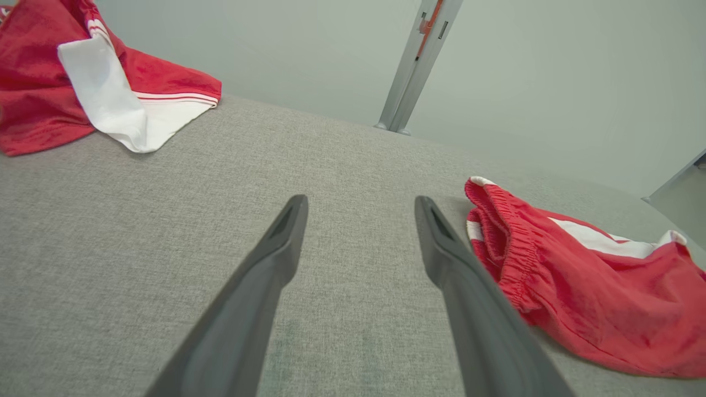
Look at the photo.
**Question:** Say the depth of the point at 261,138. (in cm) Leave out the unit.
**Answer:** 28.6

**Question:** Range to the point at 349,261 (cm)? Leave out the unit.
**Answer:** 19.8

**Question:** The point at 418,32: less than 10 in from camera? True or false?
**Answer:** false

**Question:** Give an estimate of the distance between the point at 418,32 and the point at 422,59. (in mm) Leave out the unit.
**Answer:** 59

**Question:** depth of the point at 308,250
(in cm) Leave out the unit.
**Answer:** 19.6

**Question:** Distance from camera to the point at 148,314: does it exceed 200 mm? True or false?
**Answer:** false

